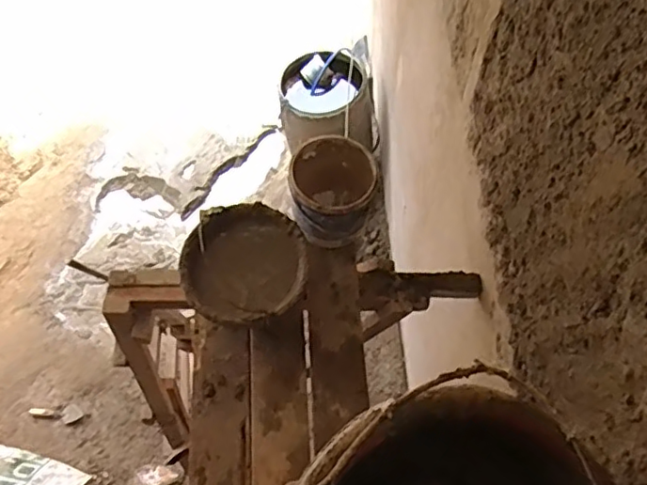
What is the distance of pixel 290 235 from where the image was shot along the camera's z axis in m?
1.230

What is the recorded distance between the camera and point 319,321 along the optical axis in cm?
131.2

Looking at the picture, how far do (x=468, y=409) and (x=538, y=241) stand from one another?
27.83 inches

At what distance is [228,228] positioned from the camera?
1.241m

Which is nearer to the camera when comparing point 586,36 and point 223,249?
point 586,36

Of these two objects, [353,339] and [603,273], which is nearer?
[603,273]

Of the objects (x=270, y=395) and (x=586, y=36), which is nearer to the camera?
(x=586, y=36)

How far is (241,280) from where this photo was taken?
120.1 cm

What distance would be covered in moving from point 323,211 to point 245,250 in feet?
0.575

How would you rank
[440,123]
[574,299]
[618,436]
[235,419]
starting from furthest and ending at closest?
[440,123], [235,419], [574,299], [618,436]

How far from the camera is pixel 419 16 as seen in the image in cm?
225.7

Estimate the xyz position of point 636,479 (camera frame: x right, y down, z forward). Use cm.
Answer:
(37.8, 28.7, 73.0)

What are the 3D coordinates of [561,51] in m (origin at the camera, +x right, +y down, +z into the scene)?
(0.344, -0.276, 0.874)

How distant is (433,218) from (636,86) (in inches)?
58.20

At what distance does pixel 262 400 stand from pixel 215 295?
252mm

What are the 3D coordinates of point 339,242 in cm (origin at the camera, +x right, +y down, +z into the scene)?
(3.5, -0.1, 137.2)

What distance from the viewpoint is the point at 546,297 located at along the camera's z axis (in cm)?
102.5

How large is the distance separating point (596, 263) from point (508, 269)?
419 millimetres

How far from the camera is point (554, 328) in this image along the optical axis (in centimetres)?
96.4

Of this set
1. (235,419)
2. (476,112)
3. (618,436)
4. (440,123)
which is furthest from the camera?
(440,123)

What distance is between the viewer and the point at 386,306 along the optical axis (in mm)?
1404

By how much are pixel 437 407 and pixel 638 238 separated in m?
0.422

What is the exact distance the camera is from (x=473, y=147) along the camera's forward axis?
4.720 ft
